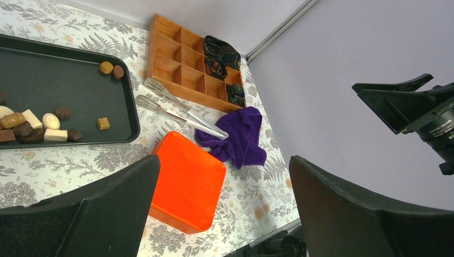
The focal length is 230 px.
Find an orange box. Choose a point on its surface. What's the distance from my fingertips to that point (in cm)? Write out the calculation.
Where the fingertips would meet: at (224, 160), depth ≈ 14.9 cm
Orange box: at (188, 189), depth ≈ 51.6 cm
Ahead = object depth − fingertip depth = 51.6 − 14.9 = 36.7 cm
Right of the fingertips ≈ -8.8 cm
Down from the fingertips ≈ 11.3 cm
Distance = √(ahead² + right² + down²) = √(36.7² + (-8.8)² + 11.3²) = 39.4 cm
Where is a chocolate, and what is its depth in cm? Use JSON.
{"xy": [35, 137], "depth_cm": 41.1}
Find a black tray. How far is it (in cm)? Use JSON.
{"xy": [52, 77], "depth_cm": 49.2}
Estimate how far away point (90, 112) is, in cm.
51.2
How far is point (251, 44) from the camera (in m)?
1.037
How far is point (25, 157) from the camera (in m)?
0.407
